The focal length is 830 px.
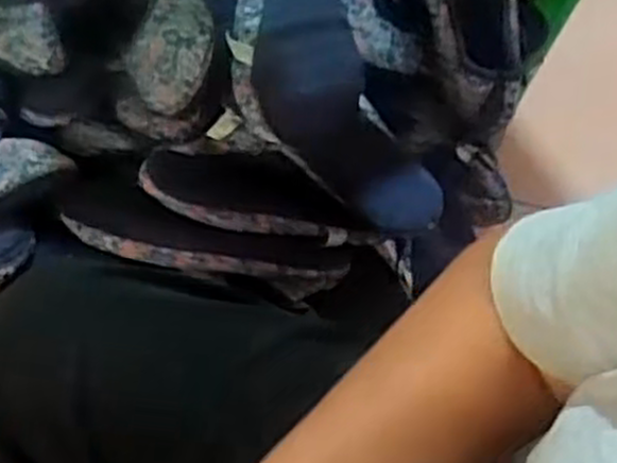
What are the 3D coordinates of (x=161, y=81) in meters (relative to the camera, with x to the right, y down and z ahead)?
(-0.134, -0.135, 0.759)

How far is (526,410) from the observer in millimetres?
420

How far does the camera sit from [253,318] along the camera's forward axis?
51.5cm

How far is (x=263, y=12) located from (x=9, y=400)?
480mm

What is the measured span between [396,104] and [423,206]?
0.169 m

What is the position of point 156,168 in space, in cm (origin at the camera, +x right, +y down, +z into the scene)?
(-14.2, -5.8, 76.9)

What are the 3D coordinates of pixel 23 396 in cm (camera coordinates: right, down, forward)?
(-15.9, 9.2, 44.2)

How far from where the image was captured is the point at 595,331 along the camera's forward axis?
0.377m

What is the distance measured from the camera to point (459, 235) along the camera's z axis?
102.9 centimetres

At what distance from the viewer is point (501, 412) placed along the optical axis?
16.18 inches

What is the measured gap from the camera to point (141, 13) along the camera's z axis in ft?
2.739

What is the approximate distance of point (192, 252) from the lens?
75.6 cm

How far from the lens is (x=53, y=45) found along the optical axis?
792 millimetres

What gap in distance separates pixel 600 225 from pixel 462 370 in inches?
3.18

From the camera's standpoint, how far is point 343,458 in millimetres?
391

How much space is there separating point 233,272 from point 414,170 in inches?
7.08
